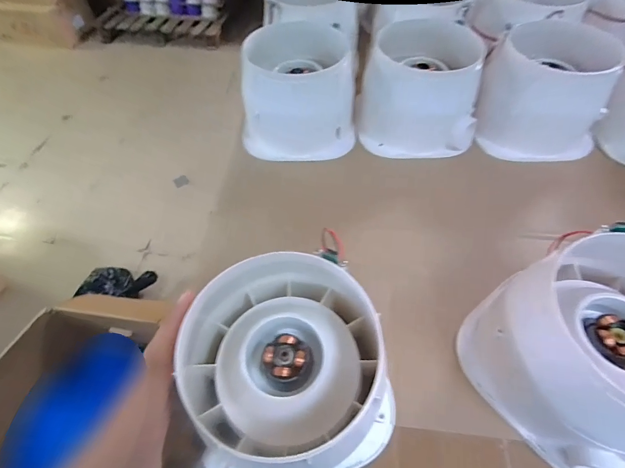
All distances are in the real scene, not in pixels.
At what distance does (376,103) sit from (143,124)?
1.981 metres

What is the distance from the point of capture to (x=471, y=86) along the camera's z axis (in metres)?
0.380

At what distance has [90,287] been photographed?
1578mm

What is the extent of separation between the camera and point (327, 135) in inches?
15.93

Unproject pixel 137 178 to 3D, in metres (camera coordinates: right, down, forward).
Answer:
(-0.989, -0.315, 2.006)

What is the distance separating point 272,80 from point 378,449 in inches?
13.41

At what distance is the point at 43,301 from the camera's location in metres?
1.803

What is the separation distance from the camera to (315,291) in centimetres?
27.1

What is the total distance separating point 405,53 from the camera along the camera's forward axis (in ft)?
1.397

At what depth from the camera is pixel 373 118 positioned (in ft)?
1.354

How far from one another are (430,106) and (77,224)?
6.667 feet

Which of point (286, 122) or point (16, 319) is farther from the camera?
point (16, 319)

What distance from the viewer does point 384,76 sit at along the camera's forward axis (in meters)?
0.388

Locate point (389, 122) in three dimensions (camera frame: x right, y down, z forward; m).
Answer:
(0.089, -0.127, 0.407)

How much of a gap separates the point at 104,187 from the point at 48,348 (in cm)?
112.4

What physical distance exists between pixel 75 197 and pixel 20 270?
1.608ft

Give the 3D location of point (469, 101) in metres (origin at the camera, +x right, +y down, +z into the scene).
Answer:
(0.170, -0.144, 0.385)

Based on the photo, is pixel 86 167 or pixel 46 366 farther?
pixel 86 167

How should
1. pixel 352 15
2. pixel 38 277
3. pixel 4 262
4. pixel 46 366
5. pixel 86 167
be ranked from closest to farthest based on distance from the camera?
pixel 352 15 < pixel 46 366 < pixel 4 262 < pixel 38 277 < pixel 86 167

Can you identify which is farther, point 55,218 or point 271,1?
point 55,218

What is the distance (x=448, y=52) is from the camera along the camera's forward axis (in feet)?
1.367

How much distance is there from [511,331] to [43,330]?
1366mm

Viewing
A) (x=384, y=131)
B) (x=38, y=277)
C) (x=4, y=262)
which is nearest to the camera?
(x=384, y=131)
